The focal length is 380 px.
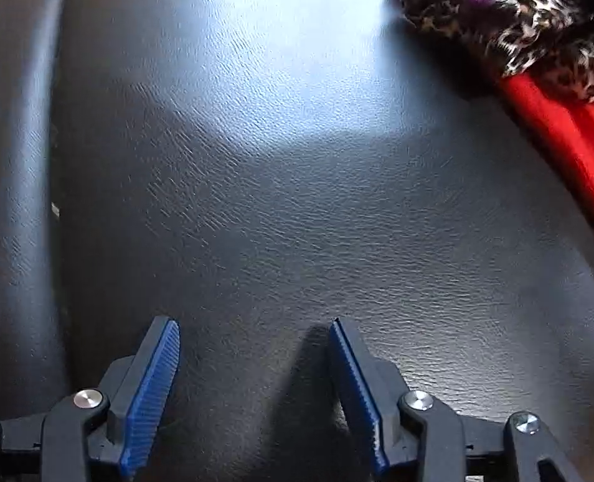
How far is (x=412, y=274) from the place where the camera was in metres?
0.162

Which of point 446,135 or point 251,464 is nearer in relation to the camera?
point 251,464

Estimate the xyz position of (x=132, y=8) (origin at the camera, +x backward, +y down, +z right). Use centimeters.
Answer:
(-24.2, -18.5, -12.6)

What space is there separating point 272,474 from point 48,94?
248 mm

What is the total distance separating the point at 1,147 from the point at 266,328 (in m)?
0.187

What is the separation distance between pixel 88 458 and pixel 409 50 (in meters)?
0.279

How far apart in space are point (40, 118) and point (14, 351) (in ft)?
0.465

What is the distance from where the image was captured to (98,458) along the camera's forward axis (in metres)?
0.062

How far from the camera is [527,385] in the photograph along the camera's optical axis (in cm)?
14.1

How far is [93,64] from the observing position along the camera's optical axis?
0.679 feet

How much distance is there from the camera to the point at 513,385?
0.140 meters

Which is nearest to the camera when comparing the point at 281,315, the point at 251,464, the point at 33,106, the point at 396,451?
the point at 396,451

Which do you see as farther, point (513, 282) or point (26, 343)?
point (513, 282)

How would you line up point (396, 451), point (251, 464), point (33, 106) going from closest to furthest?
1. point (396, 451)
2. point (251, 464)
3. point (33, 106)

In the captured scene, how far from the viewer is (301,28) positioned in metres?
0.236

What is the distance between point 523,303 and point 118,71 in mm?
263

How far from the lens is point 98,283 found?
144mm

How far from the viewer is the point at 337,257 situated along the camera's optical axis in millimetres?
162

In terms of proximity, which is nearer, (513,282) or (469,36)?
(513,282)

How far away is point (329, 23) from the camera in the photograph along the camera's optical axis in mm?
243

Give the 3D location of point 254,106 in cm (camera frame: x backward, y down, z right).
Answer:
(-19.6, -7.2, -2.2)

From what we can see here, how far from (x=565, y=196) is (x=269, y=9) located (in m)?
0.240

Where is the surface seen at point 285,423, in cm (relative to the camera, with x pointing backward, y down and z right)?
(-12.7, 6.6, -0.3)
